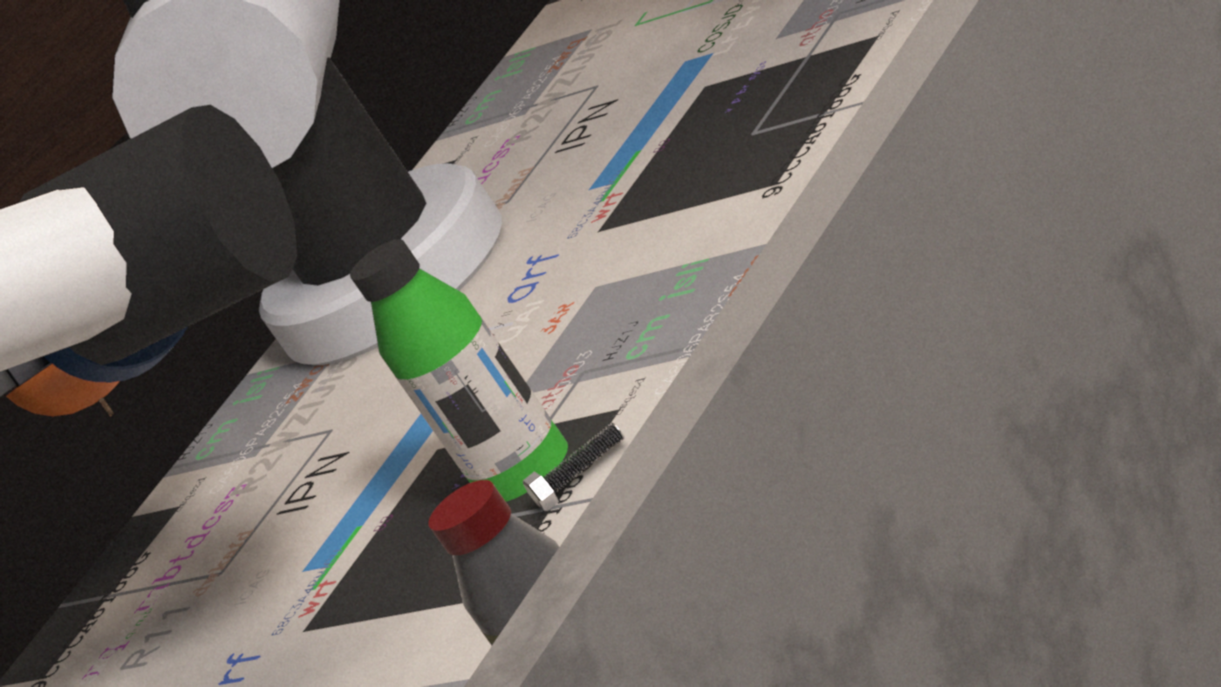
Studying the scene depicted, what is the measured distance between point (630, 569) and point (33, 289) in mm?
708

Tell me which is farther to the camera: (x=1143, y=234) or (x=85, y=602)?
(x=85, y=602)

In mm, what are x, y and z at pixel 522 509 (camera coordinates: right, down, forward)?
(-41, 77, 1673)

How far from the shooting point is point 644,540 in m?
0.863

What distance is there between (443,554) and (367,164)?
32.9 cm

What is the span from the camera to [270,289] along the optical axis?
2001 mm

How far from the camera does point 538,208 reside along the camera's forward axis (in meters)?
1.980

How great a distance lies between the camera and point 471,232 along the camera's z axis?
1948 millimetres

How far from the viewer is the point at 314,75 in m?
1.880

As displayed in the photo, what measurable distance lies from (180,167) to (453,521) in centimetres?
22.2

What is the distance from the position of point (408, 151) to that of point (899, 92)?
3.519m

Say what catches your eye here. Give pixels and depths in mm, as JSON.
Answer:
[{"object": "bottle", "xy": [457, 372], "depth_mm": 1660}]

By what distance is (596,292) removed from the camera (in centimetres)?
183.8

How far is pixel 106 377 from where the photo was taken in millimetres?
1699

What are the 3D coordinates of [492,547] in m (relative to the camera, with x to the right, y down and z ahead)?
(-0.046, 0.079, 1.401)

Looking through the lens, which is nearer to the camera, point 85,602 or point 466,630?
point 466,630

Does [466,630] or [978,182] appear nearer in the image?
[978,182]

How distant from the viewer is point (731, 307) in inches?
36.58
